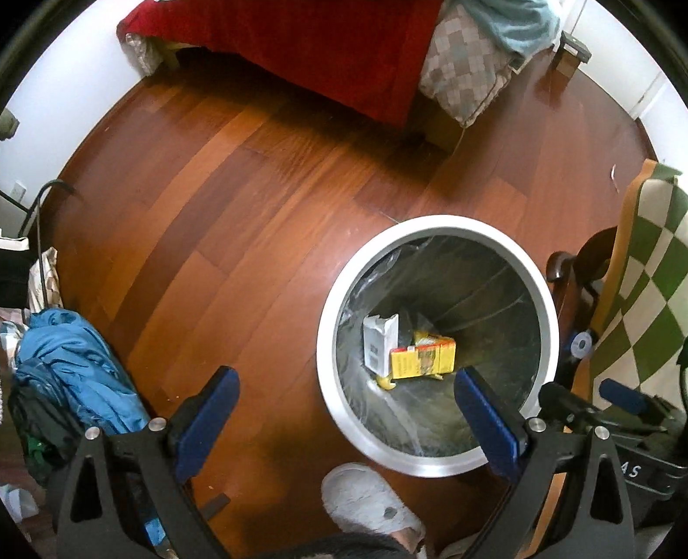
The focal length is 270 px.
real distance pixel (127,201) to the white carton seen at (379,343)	83.4 cm.
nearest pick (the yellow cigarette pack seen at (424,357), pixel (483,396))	Pixel (483,396).
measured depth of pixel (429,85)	38.6 cm.
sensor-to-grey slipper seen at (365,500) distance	33.6 cm.
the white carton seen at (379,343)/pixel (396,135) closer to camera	The white carton seen at (379,343).
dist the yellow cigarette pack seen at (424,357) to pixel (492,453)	32.1 cm.
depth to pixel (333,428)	44.3 cm.
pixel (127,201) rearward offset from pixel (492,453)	53.6 cm.
